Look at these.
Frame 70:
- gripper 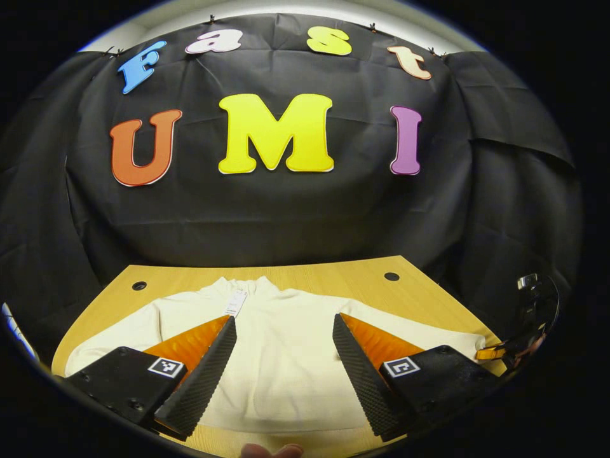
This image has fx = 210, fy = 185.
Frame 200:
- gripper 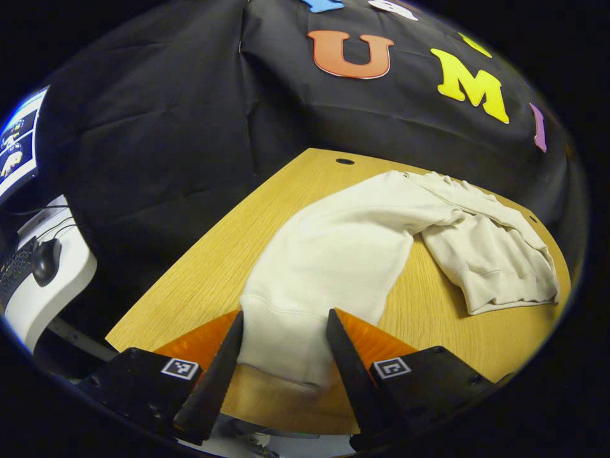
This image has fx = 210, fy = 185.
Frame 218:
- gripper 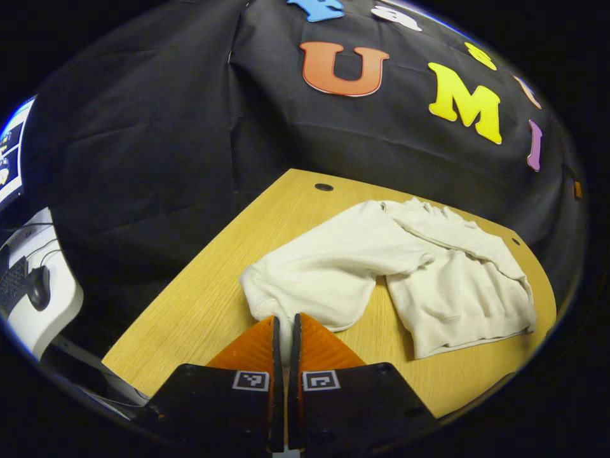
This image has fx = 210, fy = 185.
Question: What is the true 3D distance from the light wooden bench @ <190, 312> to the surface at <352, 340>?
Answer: 16.9 centimeters

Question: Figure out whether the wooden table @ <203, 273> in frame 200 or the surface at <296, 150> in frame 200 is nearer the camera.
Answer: the wooden table @ <203, 273> in frame 200

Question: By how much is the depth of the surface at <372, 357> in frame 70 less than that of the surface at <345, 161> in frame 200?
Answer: 42.2 centimeters

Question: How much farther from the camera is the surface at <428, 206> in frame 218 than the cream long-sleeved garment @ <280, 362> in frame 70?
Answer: 21.6 centimeters

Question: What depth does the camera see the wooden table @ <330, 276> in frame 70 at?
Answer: 60.3 centimeters

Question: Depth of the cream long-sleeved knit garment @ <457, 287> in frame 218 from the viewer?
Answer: 20.6 centimeters

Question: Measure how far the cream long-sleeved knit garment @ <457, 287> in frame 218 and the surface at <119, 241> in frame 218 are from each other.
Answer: 81.1 centimeters

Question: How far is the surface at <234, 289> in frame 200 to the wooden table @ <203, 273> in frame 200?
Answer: 3.7 centimeters

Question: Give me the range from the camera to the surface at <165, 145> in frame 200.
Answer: 43.9 centimeters

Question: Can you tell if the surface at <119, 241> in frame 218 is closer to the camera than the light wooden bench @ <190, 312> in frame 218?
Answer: no

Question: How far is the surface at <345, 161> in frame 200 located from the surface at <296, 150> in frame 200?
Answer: 25.7 centimeters

